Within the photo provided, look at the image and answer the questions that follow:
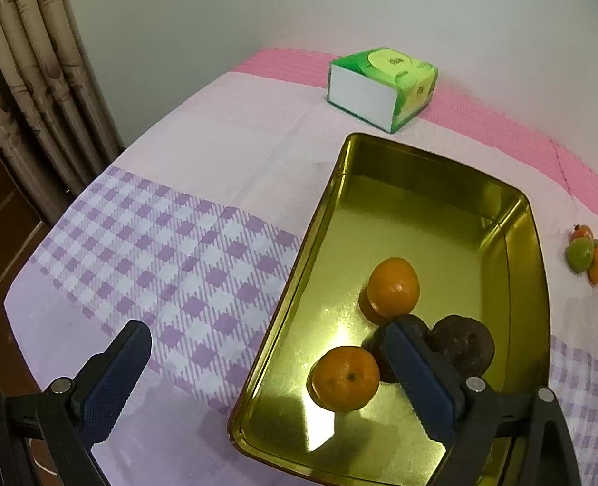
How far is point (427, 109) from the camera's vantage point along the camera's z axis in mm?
353

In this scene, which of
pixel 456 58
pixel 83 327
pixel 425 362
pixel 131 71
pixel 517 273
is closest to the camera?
pixel 425 362

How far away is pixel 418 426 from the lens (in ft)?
0.480

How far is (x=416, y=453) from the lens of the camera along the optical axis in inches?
5.36

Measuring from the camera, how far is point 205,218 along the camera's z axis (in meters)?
0.228

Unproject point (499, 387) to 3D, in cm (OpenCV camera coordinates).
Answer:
(14.9, 10.3, 15.6)

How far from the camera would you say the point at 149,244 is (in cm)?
21.4

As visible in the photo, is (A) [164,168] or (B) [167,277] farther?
(A) [164,168]

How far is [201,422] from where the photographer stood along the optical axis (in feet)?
0.474

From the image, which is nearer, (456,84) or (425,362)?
(425,362)

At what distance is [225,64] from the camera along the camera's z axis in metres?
0.539

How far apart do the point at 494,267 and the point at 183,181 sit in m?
0.290

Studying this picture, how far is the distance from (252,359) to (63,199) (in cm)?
102.5

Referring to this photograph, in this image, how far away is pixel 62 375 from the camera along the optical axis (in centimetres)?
14.6

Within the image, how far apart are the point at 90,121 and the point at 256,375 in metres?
1.033

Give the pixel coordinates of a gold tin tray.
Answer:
(521,219)

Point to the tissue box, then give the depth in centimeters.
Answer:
(381, 90), 27.7 centimeters

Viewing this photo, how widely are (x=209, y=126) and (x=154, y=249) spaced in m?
0.169

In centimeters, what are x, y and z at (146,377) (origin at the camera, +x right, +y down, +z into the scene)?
(-9.6, 8.8, 15.6)
